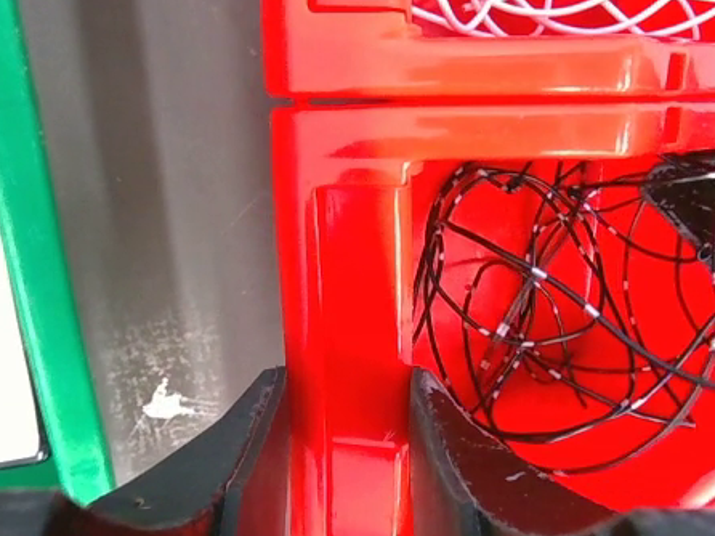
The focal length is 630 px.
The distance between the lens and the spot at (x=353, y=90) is 11.1 cm.
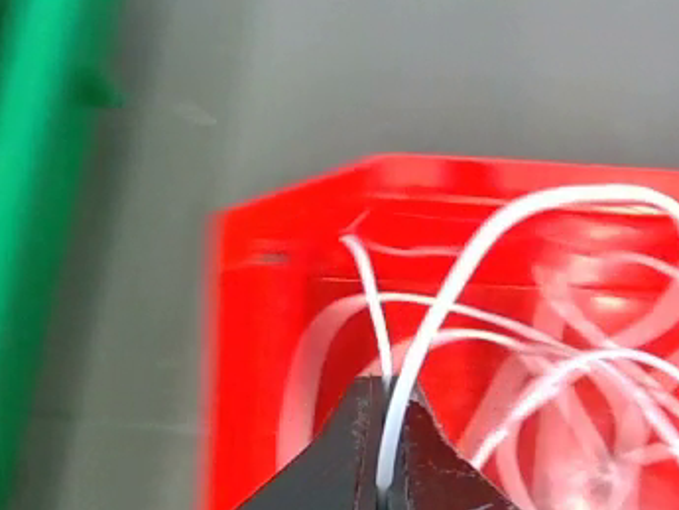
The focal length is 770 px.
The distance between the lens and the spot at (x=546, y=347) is 20.5 cm.
